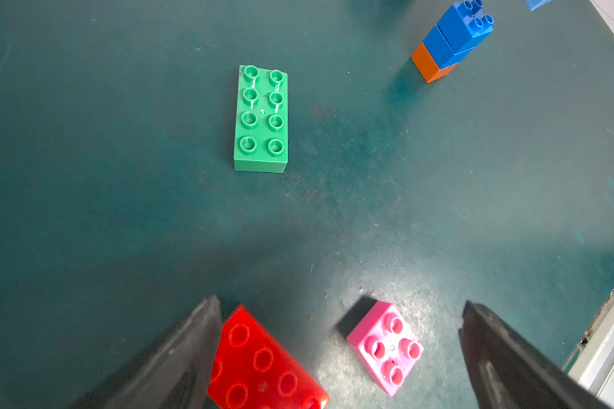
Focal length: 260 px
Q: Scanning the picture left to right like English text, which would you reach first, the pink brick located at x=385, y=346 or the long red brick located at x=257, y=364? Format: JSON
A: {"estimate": "the long red brick"}
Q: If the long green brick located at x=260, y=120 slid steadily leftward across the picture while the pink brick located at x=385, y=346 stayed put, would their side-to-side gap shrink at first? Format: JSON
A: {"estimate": "no"}
